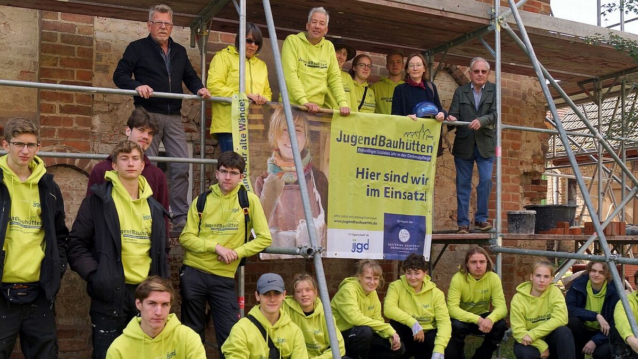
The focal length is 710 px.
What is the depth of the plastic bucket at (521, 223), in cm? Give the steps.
Edge pixels: (507, 221), (535, 221)
True size ~ 28.0 cm
Size in the image = 535 - 507 = 28 px
Distance = focal length * true size / size in the image = 710 * 28.0 / 28 = 710.0 cm
